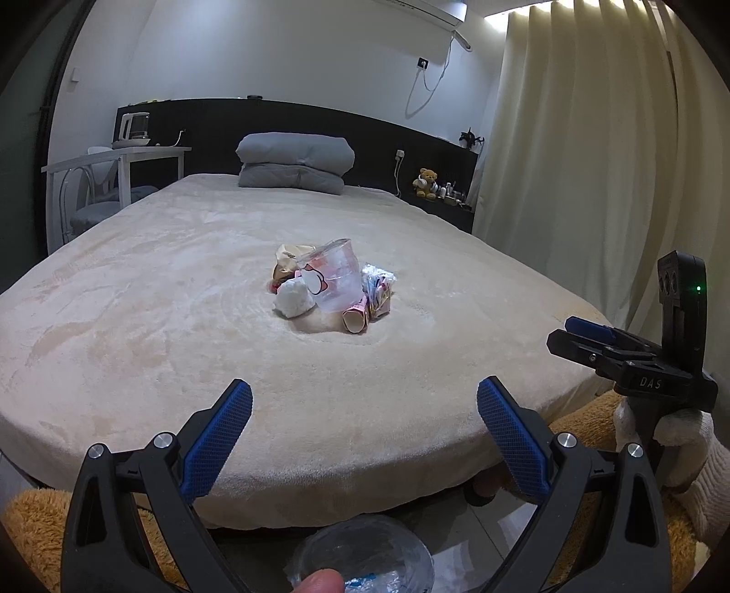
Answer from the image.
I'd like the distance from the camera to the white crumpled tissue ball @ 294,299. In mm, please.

340 millimeters.

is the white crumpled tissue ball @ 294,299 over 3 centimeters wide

Yes.

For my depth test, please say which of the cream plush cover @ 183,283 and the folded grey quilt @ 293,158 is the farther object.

The folded grey quilt.

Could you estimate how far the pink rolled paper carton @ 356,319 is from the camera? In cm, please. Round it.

34 centimeters.

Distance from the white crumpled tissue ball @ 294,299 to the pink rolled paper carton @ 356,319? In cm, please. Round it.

8 centimeters.

